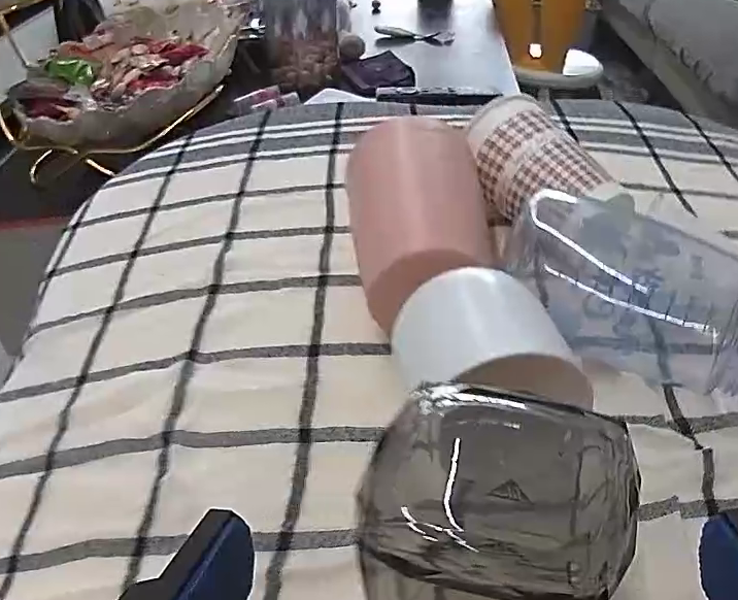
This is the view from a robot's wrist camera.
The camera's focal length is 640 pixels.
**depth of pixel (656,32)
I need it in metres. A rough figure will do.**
Pixel (656,32) has a depth from the camera of 1.52 m.

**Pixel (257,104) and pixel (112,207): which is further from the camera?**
Given pixel (257,104) and pixel (112,207), the farther one from the lens is pixel (257,104).

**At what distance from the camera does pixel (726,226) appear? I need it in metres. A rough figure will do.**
The range from the camera to pixel (726,226) is 0.37 m.

